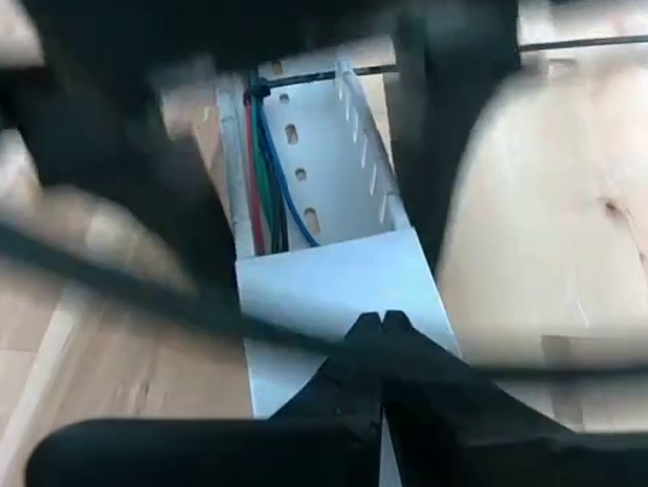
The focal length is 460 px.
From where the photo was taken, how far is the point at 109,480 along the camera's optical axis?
0.037 m

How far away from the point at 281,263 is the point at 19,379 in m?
0.109

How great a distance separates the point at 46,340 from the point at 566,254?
0.651 ft

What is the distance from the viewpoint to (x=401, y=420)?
0.273 ft

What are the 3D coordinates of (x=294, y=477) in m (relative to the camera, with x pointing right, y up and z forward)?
(-0.002, -0.019, 0.036)

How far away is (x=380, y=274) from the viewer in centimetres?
12.1

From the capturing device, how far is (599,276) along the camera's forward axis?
17.3 centimetres

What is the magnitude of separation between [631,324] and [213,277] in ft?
0.487

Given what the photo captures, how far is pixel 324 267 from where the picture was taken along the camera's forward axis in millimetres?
123

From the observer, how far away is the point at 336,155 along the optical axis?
0.484 ft

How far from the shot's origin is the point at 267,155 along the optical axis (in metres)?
0.146

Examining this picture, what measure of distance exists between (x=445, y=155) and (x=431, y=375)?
0.077 metres

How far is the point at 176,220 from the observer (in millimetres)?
134

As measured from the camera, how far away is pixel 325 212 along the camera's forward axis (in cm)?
14.0

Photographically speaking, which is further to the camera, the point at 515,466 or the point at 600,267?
the point at 600,267

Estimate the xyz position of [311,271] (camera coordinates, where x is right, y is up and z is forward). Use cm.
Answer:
(-0.3, -0.8, 12.3)

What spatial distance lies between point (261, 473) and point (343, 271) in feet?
0.287

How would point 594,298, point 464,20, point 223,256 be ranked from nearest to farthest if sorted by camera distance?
point 464,20 < point 223,256 < point 594,298

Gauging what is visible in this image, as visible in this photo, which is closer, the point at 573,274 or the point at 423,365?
the point at 423,365

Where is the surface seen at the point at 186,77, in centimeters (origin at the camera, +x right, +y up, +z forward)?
(-3.1, 3.8, 10.6)

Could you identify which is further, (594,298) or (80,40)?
(594,298)

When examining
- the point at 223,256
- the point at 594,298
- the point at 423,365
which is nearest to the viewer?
the point at 423,365

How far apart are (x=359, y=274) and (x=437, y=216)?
3.5 centimetres
